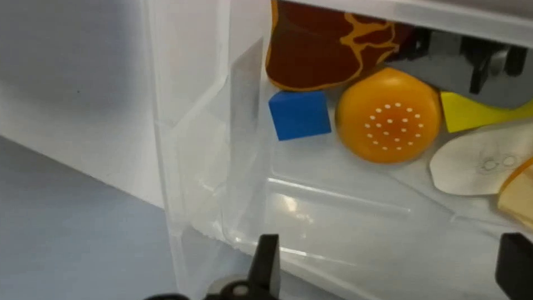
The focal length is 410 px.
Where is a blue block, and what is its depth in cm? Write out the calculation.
Location: (300, 116)
Edges: (272, 117), (327, 109)
Size in the image = √((327 - 272)² + (117 - 109)²) = 56 px
True size ≈ 3.7 cm
Depth = focal length × true size / size in the image = 410 × 3.7 / 56 = 27.1 cm
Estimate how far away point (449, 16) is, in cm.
23.0
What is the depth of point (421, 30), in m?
0.23
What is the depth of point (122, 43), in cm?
29.3
